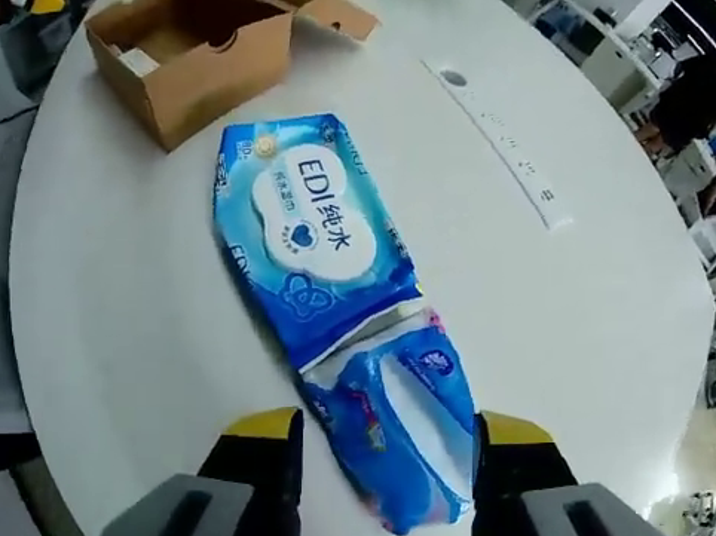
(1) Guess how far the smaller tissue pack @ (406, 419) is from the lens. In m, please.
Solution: 0.152 meters
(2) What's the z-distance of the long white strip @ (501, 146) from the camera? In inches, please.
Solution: 13.3 inches
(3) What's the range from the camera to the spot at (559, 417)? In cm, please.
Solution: 22.9 centimeters
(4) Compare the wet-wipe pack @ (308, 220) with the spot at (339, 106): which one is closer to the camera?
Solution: the wet-wipe pack @ (308, 220)
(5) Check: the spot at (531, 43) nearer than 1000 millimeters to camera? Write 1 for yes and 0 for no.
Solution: 1
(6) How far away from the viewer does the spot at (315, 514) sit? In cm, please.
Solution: 16.9 centimeters
